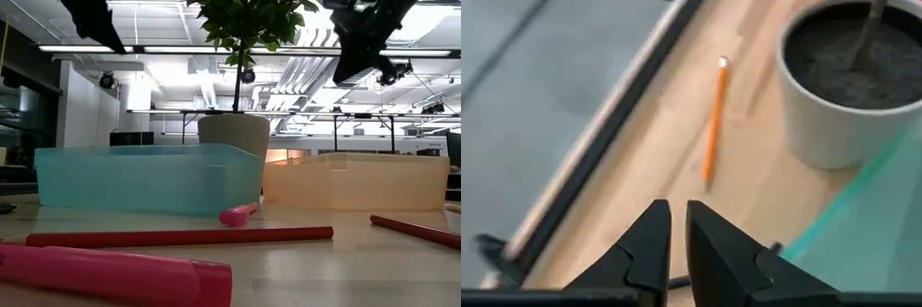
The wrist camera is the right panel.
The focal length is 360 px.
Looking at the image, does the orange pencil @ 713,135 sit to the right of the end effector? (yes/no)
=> Yes.
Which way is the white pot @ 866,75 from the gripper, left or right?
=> From what I can see, right.
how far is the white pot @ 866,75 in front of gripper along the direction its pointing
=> 207 millimeters forward.
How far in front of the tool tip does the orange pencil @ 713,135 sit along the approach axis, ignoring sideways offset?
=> Approximately 312 millimeters.
